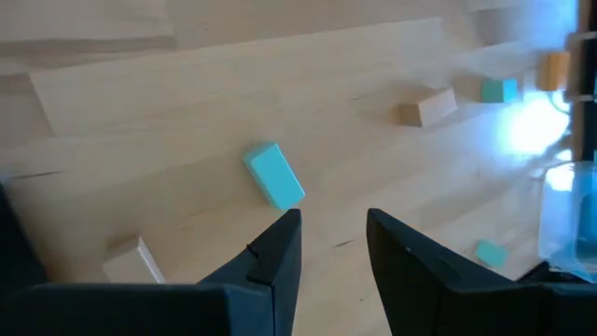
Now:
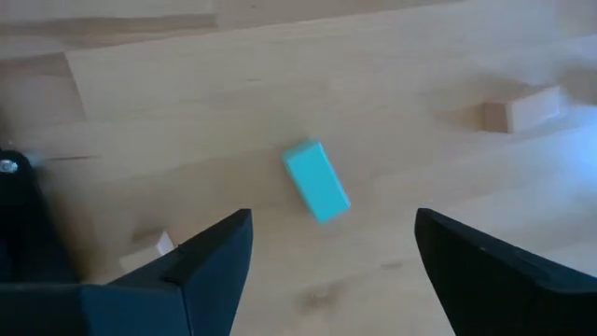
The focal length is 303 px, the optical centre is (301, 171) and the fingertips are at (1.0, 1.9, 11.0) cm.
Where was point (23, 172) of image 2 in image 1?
out of view
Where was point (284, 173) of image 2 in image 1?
[247, 172]
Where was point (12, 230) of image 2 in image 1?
out of view
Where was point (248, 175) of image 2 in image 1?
[213, 177]
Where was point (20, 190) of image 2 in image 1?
out of view
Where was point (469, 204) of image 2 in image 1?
[396, 185]
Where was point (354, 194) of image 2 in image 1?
[308, 185]
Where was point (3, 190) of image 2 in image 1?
out of view
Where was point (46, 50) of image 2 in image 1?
[8, 71]
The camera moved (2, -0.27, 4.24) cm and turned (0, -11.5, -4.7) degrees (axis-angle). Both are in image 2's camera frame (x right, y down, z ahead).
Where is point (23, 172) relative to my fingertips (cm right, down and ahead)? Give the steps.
Match in image 1: out of view, so can't triangulate
Depth ≈ 19.6 cm
Right of the camera ≈ -18.2 cm
Down from the camera ≈ 0.0 cm
From the fingertips = (right, down, depth) - fingertips = (-18.2, 0.0, 19.6) - (1.0, 1.9, 11.0) = (-19.2, -1.9, 8.6) cm
Between the fingers? no
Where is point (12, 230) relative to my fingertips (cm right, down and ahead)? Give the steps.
Match in image 1: out of view, so can't triangulate
Depth ≈ 20.2 cm
Right of the camera ≈ -19.5 cm
Down from the camera ≈ 3.9 cm
From the fingertips = (right, down, depth) - fingertips = (-19.5, 3.9, 20.2) - (1.0, 1.9, 11.0) = (-20.5, 2.0, 9.2) cm
Between the fingers? no
